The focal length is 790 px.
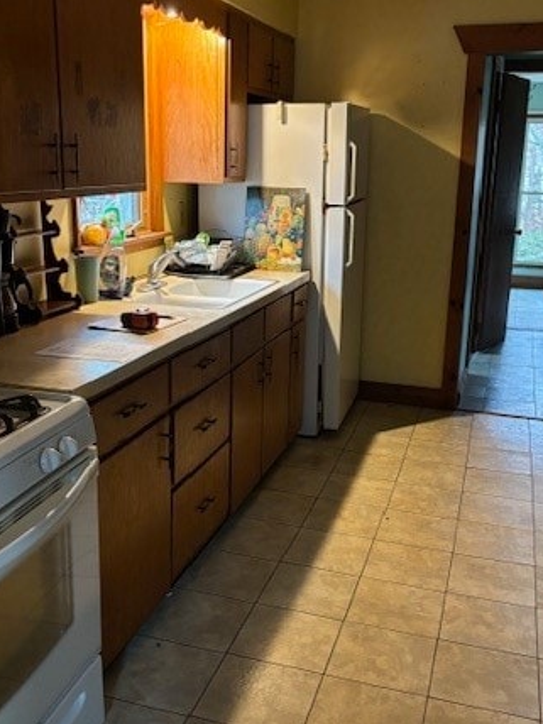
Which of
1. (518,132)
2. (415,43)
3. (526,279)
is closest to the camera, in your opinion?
(415,43)

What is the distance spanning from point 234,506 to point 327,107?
6.48 feet

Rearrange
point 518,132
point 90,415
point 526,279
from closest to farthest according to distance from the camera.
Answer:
point 90,415 < point 518,132 < point 526,279

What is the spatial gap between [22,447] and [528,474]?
2891 mm

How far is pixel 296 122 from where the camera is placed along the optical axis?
391 cm

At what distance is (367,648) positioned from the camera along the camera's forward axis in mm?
2454

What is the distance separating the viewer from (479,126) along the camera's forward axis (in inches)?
176

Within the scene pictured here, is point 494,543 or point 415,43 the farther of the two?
point 415,43

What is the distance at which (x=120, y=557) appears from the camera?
2195mm

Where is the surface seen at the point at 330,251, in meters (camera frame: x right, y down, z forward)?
(0.30, -0.56, 4.04)

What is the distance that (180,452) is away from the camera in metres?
2.56

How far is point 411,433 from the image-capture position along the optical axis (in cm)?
439

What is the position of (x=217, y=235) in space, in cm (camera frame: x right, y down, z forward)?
(-28, -65, 411)

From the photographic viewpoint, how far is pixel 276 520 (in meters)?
3.29

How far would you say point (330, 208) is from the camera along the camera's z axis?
399 cm

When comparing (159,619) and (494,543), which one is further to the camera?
(494,543)

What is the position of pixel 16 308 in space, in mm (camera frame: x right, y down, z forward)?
(-817, -170, 2528)

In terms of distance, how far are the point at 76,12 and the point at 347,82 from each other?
2.51m

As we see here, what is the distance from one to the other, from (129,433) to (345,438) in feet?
7.34

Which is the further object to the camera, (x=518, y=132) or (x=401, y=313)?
(x=518, y=132)

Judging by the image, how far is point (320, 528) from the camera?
3.23m

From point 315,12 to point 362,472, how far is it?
265 centimetres

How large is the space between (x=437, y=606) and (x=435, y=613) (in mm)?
43
